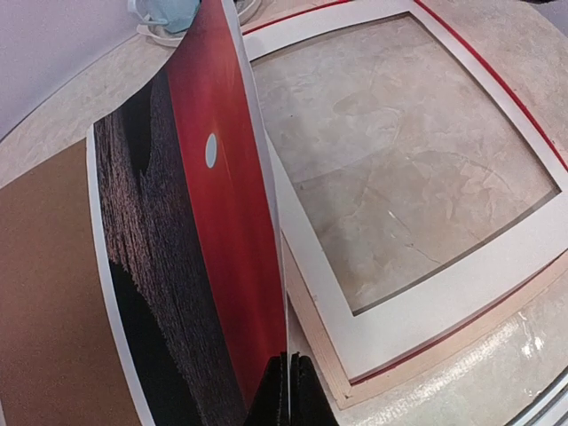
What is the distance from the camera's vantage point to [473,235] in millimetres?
251

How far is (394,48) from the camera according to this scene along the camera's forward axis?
0.338 metres

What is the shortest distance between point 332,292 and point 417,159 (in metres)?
0.152

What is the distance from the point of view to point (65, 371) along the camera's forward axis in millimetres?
260

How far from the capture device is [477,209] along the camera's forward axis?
0.848ft

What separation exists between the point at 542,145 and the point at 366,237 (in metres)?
0.232

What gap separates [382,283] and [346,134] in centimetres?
15.0

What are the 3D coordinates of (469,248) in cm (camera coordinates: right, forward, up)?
(16.7, 24.9, -3.1)

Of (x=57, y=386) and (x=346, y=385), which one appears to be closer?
(x=346, y=385)

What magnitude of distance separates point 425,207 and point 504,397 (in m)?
0.195

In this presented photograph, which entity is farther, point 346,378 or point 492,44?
point 492,44

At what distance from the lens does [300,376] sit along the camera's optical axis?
77 millimetres

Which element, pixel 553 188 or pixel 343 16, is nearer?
pixel 553 188

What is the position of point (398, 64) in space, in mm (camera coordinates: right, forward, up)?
(135, 328, 178)

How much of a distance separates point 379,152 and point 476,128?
0.118m

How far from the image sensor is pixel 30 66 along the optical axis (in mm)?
379

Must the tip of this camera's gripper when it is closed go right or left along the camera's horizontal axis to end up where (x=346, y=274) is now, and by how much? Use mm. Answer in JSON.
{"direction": "right", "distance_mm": 51}

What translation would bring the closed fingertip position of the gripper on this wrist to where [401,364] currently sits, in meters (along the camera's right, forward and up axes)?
(0.089, 0.117, -0.065)

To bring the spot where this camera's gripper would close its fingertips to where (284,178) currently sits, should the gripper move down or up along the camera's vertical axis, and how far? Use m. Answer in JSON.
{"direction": "up", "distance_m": 0.083}

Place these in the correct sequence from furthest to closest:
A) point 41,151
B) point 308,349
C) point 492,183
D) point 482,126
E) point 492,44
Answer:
point 41,151, point 492,44, point 482,126, point 492,183, point 308,349

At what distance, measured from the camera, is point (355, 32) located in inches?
14.03

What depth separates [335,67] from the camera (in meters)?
0.338

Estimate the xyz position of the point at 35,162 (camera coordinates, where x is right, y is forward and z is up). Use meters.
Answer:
(-0.391, 0.377, 0.079)

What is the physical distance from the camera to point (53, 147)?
0.378m

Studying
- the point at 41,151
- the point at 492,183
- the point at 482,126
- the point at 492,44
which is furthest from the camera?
the point at 41,151

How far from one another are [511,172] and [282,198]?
0.239m

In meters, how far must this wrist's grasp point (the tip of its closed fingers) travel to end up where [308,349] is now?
0.160
